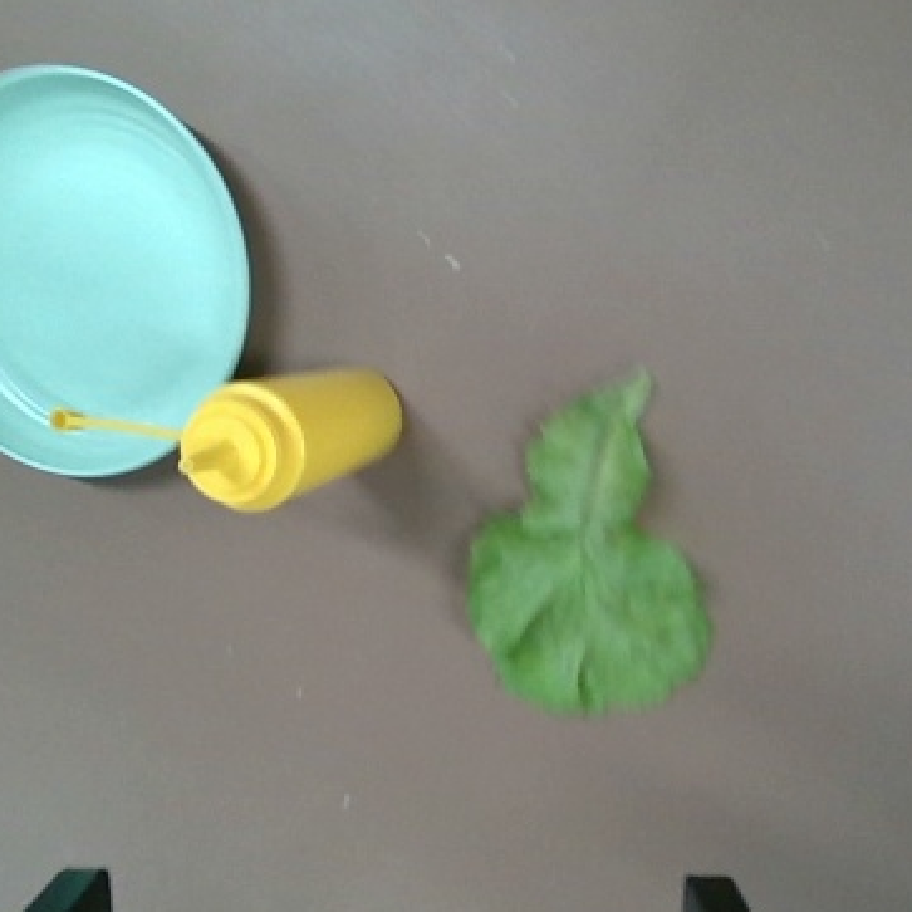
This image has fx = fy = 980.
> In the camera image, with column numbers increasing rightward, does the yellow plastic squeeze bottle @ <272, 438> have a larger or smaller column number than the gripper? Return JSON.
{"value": "smaller"}
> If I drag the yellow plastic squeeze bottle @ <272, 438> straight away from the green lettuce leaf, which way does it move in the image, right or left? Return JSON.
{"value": "left"}
